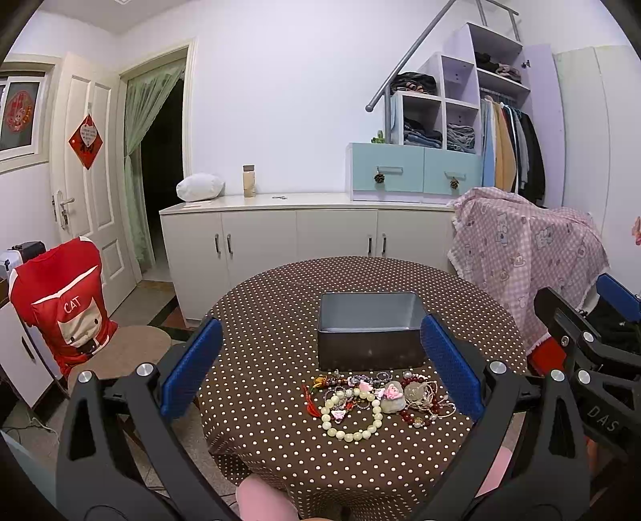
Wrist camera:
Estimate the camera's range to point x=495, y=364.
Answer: about 6.3 cm
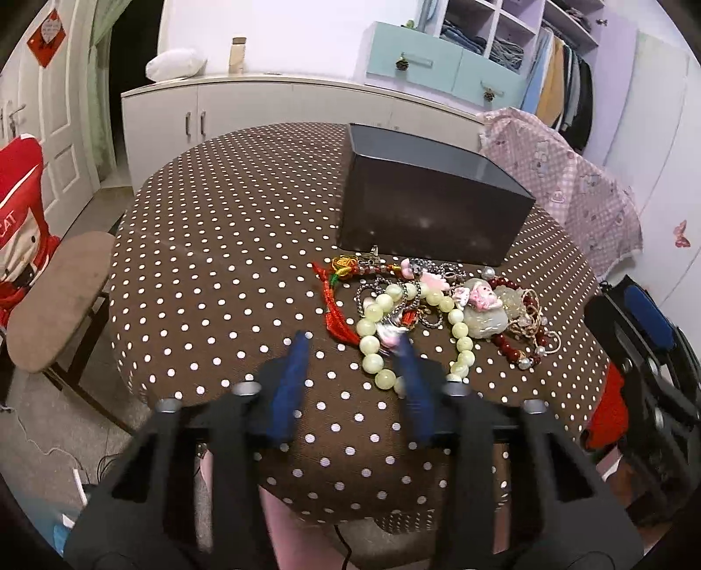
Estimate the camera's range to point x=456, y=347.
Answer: about 14.0 cm
